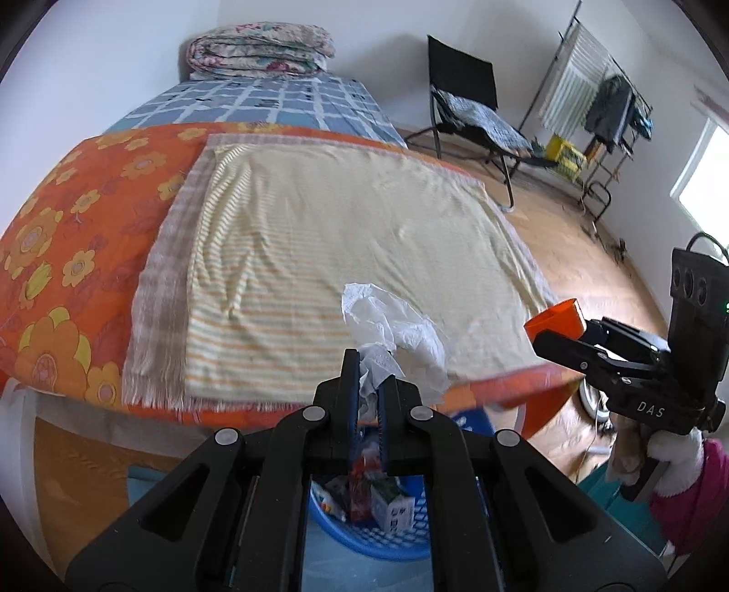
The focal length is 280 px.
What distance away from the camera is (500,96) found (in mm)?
1542

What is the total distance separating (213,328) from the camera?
0.233 m

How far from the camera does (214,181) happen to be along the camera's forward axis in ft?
1.165

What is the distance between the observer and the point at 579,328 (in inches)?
5.80

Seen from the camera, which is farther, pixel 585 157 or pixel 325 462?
pixel 585 157

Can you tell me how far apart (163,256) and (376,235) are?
0.917 feet

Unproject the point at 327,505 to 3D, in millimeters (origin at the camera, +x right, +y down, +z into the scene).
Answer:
(-51, 288, 287)

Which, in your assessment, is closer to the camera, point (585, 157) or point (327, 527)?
point (327, 527)

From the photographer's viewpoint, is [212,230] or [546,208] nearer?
[212,230]

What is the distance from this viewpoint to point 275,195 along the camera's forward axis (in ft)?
1.246

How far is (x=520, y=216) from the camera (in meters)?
1.429

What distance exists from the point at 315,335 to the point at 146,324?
17.7 centimetres

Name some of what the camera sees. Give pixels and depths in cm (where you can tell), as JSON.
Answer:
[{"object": "orange flowered sheet", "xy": [68, 237]}, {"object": "black folding chair", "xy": [462, 71], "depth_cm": 129.9}, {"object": "crumpled white tissue", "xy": [392, 329], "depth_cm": 14.1}, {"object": "blue basket", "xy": [365, 541]}, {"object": "clothes rack", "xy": [540, 85]}]

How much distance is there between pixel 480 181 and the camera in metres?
0.667

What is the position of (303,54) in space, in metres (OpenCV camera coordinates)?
(-0.298, -1.120, 0.979)

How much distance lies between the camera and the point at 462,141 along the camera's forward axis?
1859 mm

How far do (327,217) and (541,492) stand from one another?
377 mm

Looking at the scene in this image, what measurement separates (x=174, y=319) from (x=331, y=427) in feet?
0.770
